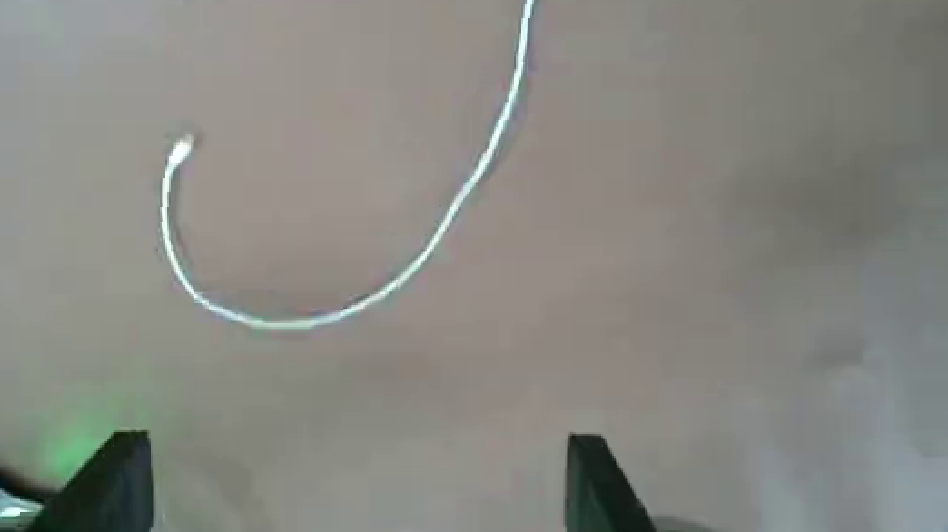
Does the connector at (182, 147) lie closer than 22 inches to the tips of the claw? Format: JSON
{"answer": true}
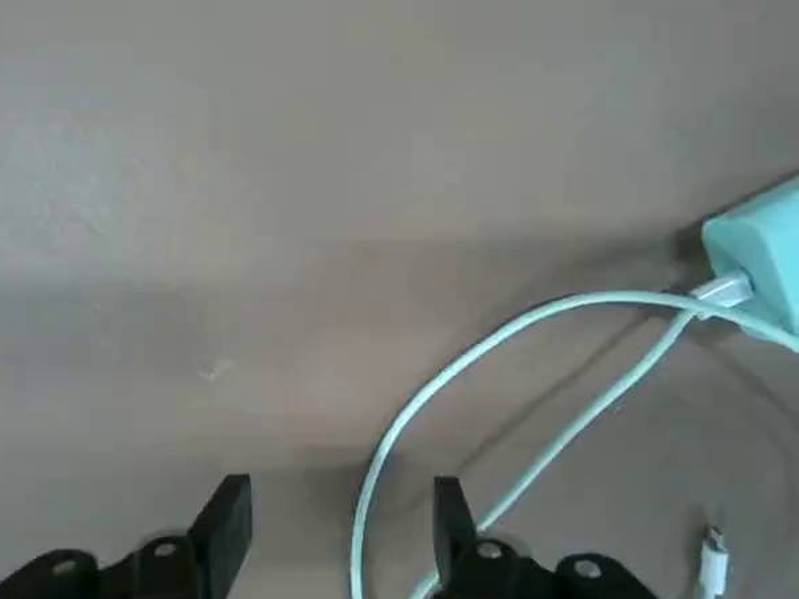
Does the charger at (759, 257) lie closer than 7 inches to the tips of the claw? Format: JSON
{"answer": true}
